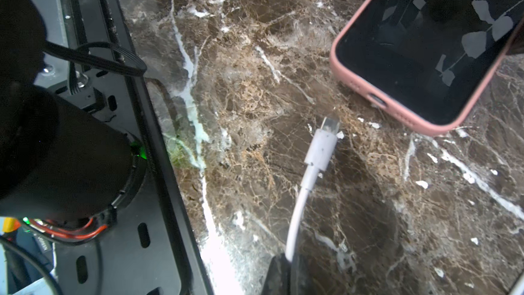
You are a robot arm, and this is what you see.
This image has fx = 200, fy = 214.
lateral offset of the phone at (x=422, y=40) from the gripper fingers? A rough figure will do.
The side offset from the fingertips to the phone at (x=422, y=40) works out to 7 centimetres right.
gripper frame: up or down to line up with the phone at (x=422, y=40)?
In gripper coordinates, pointing straight at the phone at (x=422, y=40) requires the gripper to move up.
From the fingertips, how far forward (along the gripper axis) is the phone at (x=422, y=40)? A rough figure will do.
Ignoring sideways offset, the phone at (x=422, y=40) is ahead of the fingertips along the approach axis by 6 centimetres.
